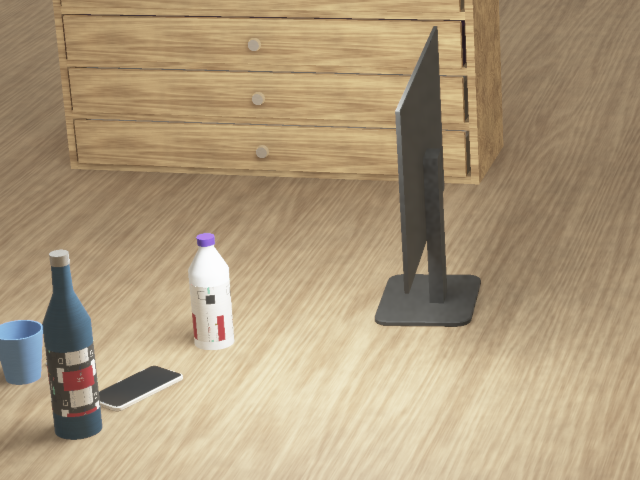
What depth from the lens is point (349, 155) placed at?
171.50 inches

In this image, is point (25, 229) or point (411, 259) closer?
point (411, 259)

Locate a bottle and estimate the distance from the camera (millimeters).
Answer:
(210, 297), 3569 millimeters

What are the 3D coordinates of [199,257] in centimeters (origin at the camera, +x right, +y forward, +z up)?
(-20.4, 356.4, -3.0)

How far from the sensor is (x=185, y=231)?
13.641 feet

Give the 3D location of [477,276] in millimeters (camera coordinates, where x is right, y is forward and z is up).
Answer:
(286, 3816, -66)

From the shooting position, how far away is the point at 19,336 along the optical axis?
3557 mm

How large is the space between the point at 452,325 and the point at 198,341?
43.9 cm

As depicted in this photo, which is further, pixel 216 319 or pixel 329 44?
pixel 329 44

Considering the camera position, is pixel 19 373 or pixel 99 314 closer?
pixel 19 373

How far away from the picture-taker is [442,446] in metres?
3.21

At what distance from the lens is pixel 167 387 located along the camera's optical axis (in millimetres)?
3472

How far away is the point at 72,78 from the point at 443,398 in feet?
4.76

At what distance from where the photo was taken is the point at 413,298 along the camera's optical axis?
3.74 m

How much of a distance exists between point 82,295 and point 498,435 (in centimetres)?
98.0

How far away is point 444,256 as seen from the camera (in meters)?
3.72

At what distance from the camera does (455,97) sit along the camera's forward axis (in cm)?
424.4

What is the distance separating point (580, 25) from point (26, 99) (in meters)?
1.43
